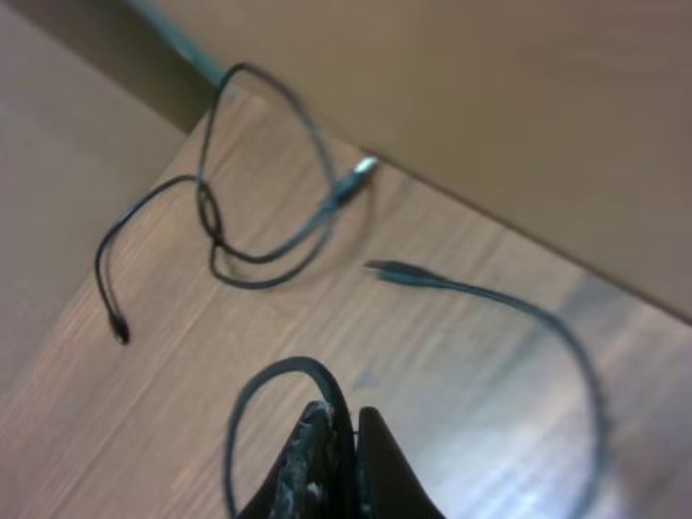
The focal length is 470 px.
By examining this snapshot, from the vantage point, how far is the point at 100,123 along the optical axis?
1.355ft

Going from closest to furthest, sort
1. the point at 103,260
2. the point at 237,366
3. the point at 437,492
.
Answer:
the point at 437,492 < the point at 237,366 < the point at 103,260

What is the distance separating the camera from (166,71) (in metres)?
0.428

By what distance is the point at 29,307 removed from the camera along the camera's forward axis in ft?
1.480

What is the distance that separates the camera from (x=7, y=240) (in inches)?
16.22

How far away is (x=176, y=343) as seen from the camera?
36.4cm

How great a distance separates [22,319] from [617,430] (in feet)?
1.637

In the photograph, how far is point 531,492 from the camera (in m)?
0.206

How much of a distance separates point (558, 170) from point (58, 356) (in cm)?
46.3

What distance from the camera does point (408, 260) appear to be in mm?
283

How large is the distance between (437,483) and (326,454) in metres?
0.182

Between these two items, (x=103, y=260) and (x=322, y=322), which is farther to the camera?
(x=103, y=260)

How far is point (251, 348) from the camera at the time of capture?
1.056 feet

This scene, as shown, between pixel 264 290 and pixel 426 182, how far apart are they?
0.448 feet

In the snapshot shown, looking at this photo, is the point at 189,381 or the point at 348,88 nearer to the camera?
the point at 348,88

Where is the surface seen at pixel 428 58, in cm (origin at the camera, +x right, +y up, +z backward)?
(2.7, 6.4, -14.9)

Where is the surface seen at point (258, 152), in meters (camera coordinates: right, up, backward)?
(-0.074, 0.091, -0.397)
